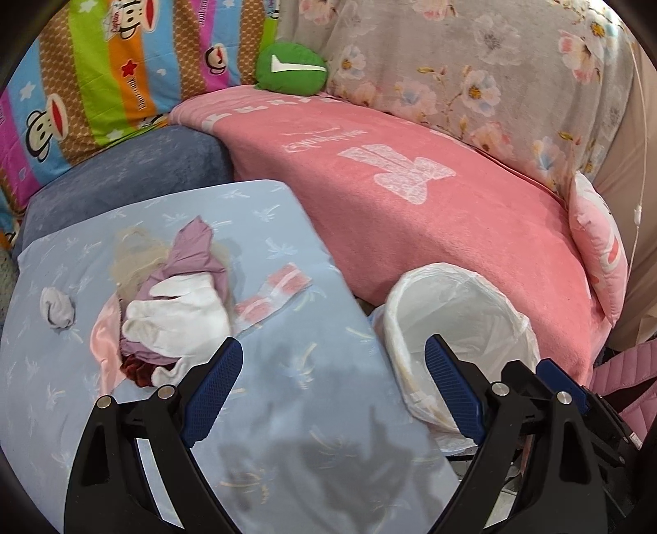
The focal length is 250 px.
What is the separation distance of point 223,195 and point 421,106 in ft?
2.811

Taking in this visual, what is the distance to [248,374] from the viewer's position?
227 millimetres

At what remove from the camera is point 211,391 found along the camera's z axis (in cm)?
7.7

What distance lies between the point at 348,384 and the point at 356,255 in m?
0.294

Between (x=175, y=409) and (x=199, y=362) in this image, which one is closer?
(x=175, y=409)

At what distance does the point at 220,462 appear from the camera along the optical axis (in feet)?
0.525

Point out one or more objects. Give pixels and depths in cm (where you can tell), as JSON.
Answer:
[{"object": "white glove", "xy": [177, 316], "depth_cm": 20.3}, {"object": "pink-and-white wrapper", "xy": [271, 296], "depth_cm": 28.6}, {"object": "light-blue cushion", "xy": [288, 411], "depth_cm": 20.9}, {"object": "crumpled white tissue", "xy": [58, 308]}, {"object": "purple wrapper", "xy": [193, 255], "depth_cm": 21.9}]

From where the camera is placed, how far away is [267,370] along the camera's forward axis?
0.768 ft

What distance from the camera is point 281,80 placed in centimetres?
91.2

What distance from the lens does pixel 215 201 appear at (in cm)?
40.7

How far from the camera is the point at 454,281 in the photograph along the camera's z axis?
365mm

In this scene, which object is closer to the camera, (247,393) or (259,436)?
(259,436)

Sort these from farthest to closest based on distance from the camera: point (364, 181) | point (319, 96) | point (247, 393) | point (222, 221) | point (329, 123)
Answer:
point (319, 96) > point (329, 123) > point (364, 181) > point (222, 221) > point (247, 393)

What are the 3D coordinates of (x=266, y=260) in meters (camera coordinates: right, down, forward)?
(-0.092, -0.011, 0.333)

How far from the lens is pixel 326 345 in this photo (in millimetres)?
264

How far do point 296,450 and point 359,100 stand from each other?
1245mm

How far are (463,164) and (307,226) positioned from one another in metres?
0.535

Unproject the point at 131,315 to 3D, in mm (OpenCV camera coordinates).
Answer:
(-197, 46, 183)
